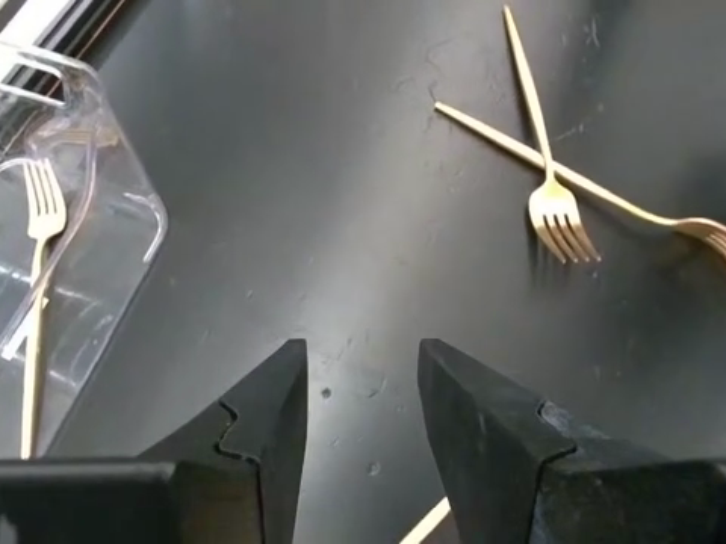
Is the target, the copper fork located at (x=696, y=227), left or right of where the fingers are? Format: JSON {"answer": "right"}
Along the direction of approach, how far does the copper fork located at (x=696, y=227) lie ahead of the tips in centimetres? A rough figure will do. Format: JSON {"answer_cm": 16}
